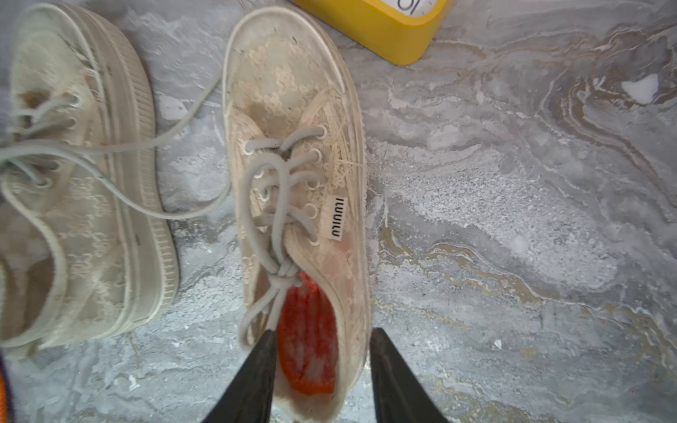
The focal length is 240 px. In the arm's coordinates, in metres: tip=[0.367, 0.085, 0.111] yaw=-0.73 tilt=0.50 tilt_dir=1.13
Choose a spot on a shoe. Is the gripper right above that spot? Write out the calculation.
Shoe: at (292, 116)
Going straight down, the gripper lands at: (334, 316)
Offset right in the picture ≈ -0.030 m
Offset up in the picture ≈ 0.106 m
Picture right, in the arm's axes = (cos(yaw), sin(yaw)) = (cos(-0.73), sin(-0.73)) = (0.745, -0.667)
Picture up, in the arm's axes = (-sin(yaw), cos(yaw)) = (0.667, 0.745)
Move = offset right · picture right + offset up · picture up = -0.030 · (0.745, -0.667) + 0.106 · (0.667, 0.745) = (0.048, 0.099) m
New position = tip + move = (0.367, 0.085) + (0.048, 0.099) = (0.415, 0.184) m
Distance to move = √(0.048² + 0.099²) = 0.110 m
Lined up (within 0.02 m)? 0.110 ≥ 0.02, so no
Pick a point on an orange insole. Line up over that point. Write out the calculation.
Orange insole: at (316, 372)
Going straight down, the gripper lands at: (334, 316)
Offset right in the picture ≈ -0.009 m
Offset up in the picture ≈ -0.028 m
Picture right, in the arm's axes = (cos(yaw), sin(yaw)) = (cos(-0.73), sin(-0.73)) = (0.745, -0.667)
Picture up, in the arm's axes = (-sin(yaw), cos(yaw)) = (0.667, 0.745)
Move = offset right · picture right + offset up · picture up = -0.009 · (0.745, -0.667) + (-0.028) · (0.667, 0.745) = (-0.025, -0.015) m
New position = tip + move = (0.367, 0.085) + (-0.025, -0.015) = (0.342, 0.070) m
Distance to move = √((-0.025)² + (-0.015)²) = 0.029 m
Lined up before moving (within 0.02 m)? 0.029 ≥ 0.02, so no
